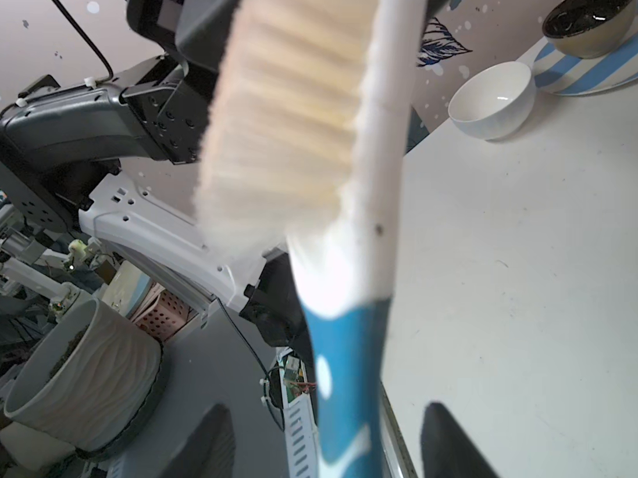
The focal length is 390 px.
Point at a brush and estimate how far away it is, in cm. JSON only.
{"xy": [340, 173], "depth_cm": 6.2}
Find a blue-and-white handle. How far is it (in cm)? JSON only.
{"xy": [348, 338], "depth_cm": 6.4}
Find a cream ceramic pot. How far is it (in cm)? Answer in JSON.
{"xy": [80, 406], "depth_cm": 61.5}
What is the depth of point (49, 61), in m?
0.61
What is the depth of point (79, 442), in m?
0.65
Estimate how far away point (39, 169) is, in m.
0.36
